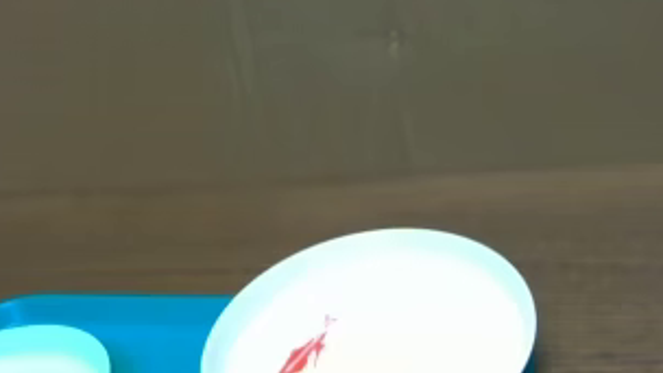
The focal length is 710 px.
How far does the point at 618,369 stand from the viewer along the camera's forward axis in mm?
368

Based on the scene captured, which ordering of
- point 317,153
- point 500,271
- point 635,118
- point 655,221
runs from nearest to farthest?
point 500,271 → point 655,221 → point 635,118 → point 317,153

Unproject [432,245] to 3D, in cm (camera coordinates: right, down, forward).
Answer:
(6.4, 3.7, 44.7)

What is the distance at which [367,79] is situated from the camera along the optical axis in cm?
64.0

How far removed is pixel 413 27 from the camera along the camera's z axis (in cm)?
61.0

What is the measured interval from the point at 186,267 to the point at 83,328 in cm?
9.9

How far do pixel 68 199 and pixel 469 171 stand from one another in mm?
431

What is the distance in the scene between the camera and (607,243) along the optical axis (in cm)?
48.4

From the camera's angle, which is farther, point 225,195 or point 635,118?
point 225,195

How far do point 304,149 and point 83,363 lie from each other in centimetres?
31.5

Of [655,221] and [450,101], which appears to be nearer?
[655,221]

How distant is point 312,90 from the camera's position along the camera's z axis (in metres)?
0.66

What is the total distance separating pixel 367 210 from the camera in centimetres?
60.7

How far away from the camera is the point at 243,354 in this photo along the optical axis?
1.355 feet

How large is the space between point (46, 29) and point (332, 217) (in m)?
0.36

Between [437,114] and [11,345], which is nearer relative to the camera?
[11,345]

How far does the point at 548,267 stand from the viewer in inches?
18.61

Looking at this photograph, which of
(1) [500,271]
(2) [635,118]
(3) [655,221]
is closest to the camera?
(1) [500,271]

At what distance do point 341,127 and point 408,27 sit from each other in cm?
11.4

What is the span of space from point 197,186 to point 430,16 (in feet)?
0.99

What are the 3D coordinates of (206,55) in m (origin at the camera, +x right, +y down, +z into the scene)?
(-0.120, -0.125, 0.681)

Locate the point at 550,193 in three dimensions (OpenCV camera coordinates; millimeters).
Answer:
(178, 5, 572)

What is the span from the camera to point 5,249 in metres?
0.68
